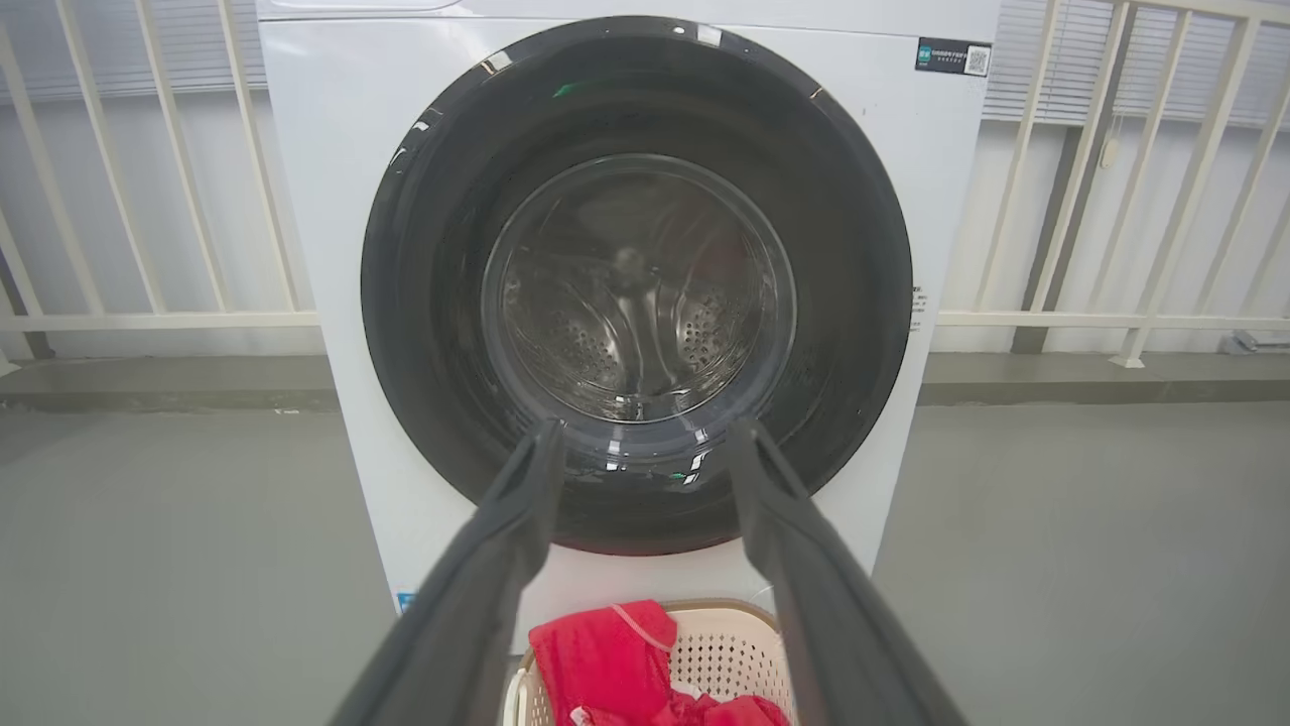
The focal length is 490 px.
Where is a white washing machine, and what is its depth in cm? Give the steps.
Position in the image: (629, 190)
Edges: (321, 322), (932, 322)
Size in pixels = 932 - 321 = 611 px
Actual size ≈ 56.7 cm
Distance from the camera = focal length * actual size / size in pixels = 490 * 56.7 / 611 = 45.5 cm
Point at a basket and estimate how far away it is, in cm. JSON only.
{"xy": [728, 653], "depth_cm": 56.7}
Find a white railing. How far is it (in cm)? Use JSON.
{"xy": [1131, 321], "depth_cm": 128.4}
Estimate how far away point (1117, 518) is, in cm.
99.6
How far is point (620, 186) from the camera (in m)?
0.423
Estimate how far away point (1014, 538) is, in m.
0.914
